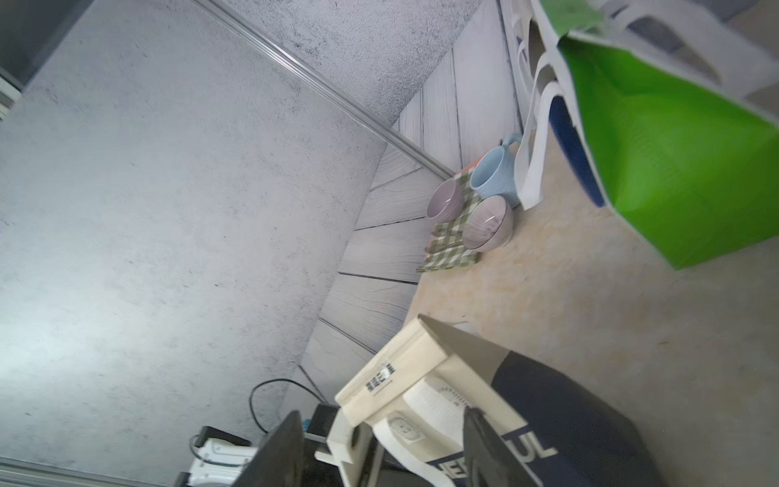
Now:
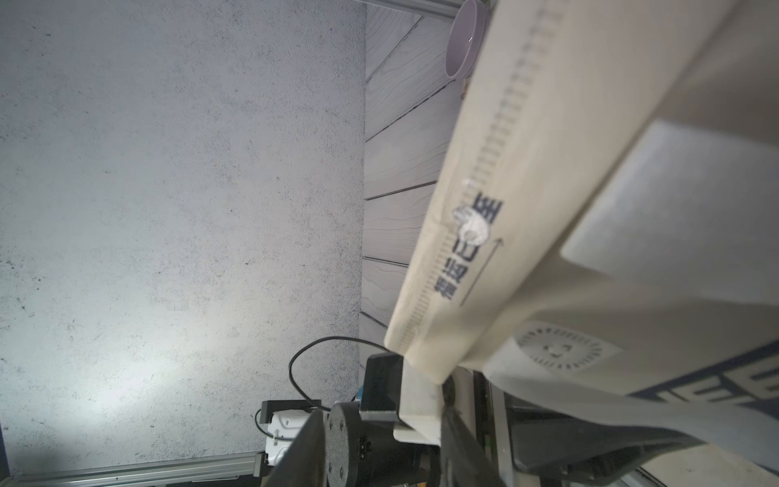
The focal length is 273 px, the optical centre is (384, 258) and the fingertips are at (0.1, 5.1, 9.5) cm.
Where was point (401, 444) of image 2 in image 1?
[317, 462]
